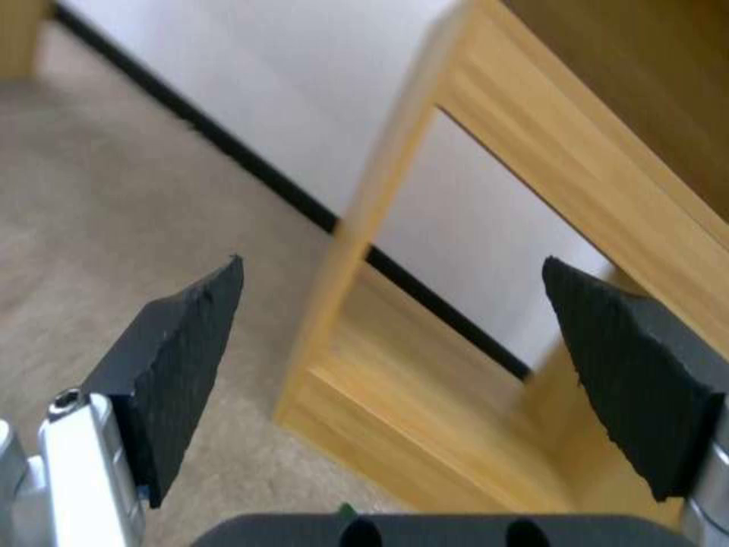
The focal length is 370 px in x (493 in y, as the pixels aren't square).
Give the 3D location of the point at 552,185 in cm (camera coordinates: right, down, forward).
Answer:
(21.2, -7.4, 41.3)

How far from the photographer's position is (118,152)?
74.1cm

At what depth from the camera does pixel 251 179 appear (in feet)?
3.354

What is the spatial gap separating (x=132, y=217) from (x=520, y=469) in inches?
29.92

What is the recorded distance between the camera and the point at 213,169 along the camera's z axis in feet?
3.058

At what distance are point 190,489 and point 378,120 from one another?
801mm

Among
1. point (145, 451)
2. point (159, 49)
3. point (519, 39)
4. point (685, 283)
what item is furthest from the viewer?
point (159, 49)

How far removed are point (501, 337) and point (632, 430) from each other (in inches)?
44.89

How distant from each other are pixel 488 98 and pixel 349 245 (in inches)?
8.37

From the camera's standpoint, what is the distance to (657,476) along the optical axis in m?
0.082

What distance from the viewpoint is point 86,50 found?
3.101 ft

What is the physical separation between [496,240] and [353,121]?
1.578 feet

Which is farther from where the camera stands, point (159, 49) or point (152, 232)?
point (159, 49)

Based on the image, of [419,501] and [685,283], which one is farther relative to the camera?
[419,501]

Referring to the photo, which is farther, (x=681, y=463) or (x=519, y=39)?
(x=519, y=39)

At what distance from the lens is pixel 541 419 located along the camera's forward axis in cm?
83.1

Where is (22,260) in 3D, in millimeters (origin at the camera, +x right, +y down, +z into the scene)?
(-439, -13, 469)

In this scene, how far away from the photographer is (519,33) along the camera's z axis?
36.7 centimetres

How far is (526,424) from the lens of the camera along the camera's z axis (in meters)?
0.783

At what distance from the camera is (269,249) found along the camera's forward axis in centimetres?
83.9

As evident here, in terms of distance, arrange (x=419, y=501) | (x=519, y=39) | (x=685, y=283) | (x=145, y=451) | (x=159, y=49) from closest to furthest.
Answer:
(x=145, y=451), (x=519, y=39), (x=685, y=283), (x=419, y=501), (x=159, y=49)

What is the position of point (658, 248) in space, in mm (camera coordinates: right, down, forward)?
(345, -23, 427)

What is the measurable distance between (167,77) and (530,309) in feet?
3.799
